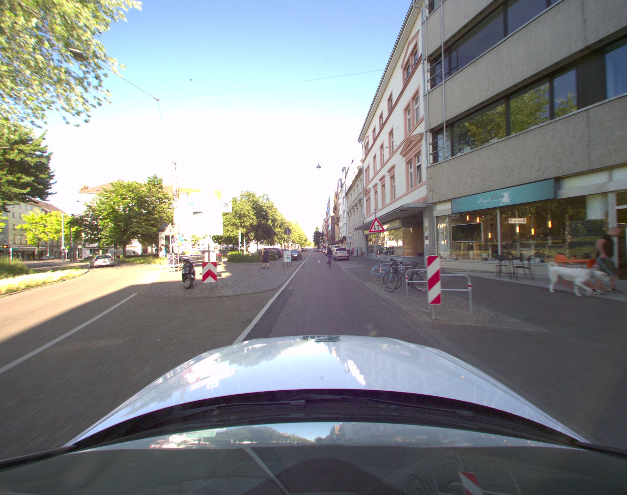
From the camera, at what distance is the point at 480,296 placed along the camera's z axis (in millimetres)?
6506

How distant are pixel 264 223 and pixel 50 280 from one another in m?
23.9

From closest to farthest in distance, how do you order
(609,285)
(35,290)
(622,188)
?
1. (609,285)
2. (622,188)
3. (35,290)

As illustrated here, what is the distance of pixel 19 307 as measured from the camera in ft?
22.4

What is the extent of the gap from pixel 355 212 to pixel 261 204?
48.7 ft

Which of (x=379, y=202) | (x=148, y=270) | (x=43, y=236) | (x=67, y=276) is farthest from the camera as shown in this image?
(x=43, y=236)

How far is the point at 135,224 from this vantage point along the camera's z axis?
32.2m

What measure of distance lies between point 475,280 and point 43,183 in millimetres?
47788

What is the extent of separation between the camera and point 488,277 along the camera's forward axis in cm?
916

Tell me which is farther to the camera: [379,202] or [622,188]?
[379,202]

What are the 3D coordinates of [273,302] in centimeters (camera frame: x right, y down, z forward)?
(-130, 161, 681)

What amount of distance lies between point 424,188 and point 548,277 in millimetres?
8870

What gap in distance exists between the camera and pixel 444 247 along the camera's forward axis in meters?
12.9

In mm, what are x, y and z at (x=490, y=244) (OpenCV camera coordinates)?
(8819, -56, 11967)

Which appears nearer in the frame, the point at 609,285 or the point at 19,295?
the point at 609,285

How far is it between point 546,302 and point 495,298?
97cm

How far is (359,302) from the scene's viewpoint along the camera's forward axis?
6.76 m

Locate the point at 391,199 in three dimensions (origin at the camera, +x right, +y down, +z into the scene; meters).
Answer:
(6.38, -3.96, 20.27)

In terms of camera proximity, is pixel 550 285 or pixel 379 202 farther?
pixel 379 202

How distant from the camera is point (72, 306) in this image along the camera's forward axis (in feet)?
22.1

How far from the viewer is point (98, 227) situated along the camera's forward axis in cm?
4302

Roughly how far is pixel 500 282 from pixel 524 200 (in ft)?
11.3

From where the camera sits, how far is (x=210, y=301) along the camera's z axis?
272 inches
